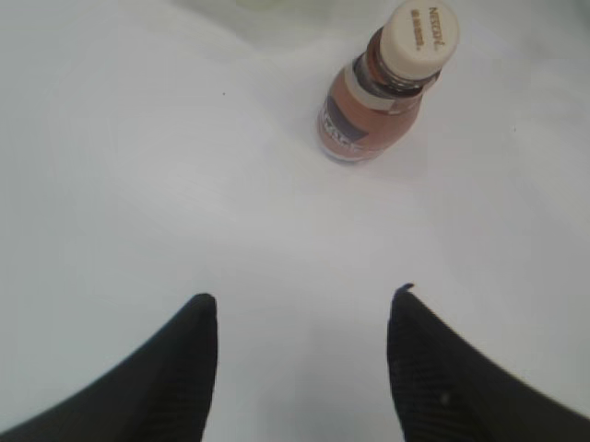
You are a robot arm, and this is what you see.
The bottle: still ahead of the fingertips after they advance 8 centimeters in the direction they face? -> yes
What is the up/down distance the TCP must travel in the tool frame to align with the bottle? -> up: 3.5 centimeters
In this wrist-cam shot, is the bottle on the left or the right side of the fingers? -> right
